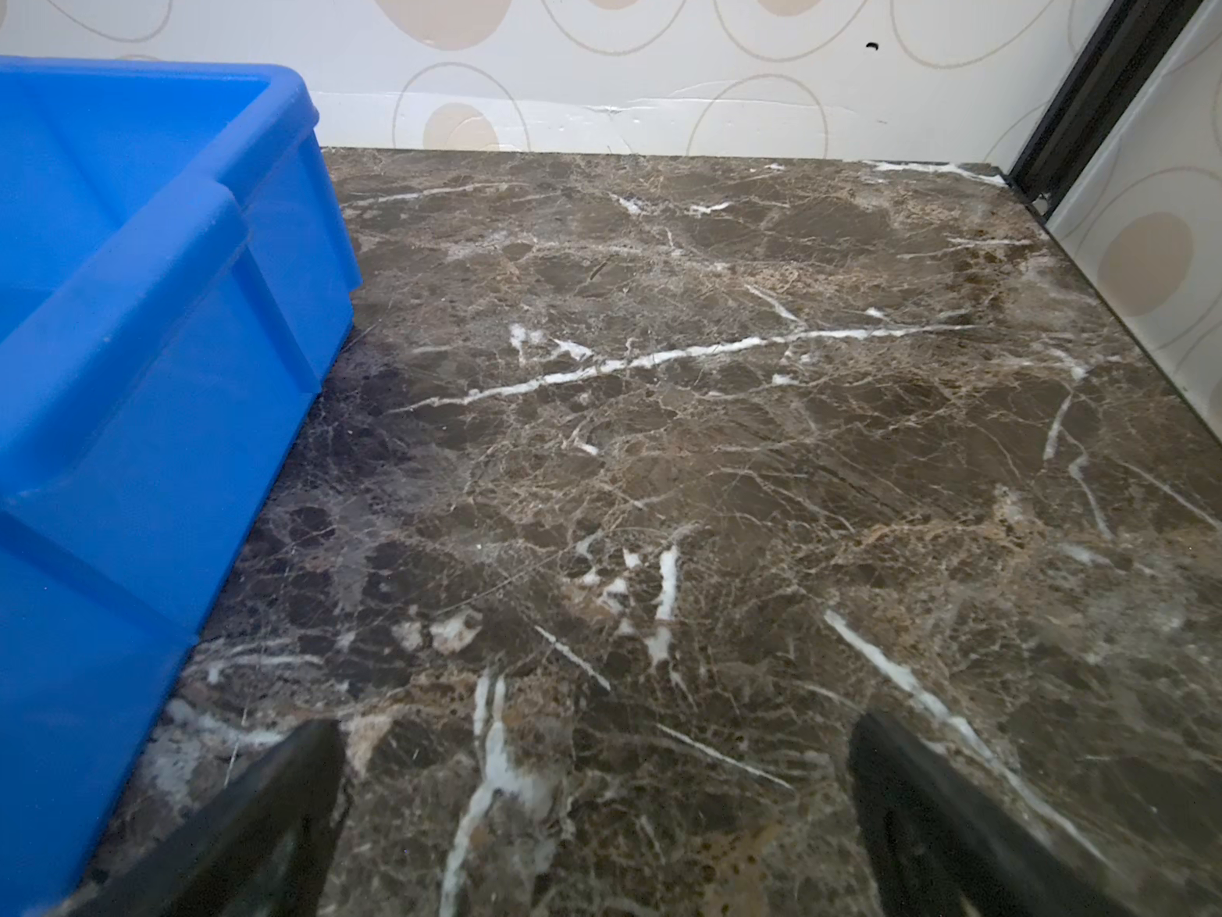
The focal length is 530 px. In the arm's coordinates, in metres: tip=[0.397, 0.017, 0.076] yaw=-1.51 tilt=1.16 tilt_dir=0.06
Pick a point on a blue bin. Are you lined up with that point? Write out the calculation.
Blue bin: pixel (105, 270)
Going straight down, the gripper lands at: (592, 800)
Gap right in the image ≈ -0.113 m
Gap up in the image ≈ 0.088 m
Image right, in the arm's axes = (cos(yaw), sin(yaw)) = (cos(-1.51), sin(-1.51)) = (0.061, -0.998)
Image up, in the arm's axes = (-sin(yaw), cos(yaw)) = (0.998, 0.061)
Move = gap right · image right + gap up · image up = -0.113 · (0.061, -0.998) + 0.088 · (0.998, 0.061) = (0.081, 0.118) m
Target = tip + move = (0.397, 0.017) + (0.081, 0.118) = (0.478, 0.135) m
Length of the move = √(0.081² + 0.118²) = 0.143 m
Lined up (within 0.02 m)? 0.143 ≥ 0.02, so no
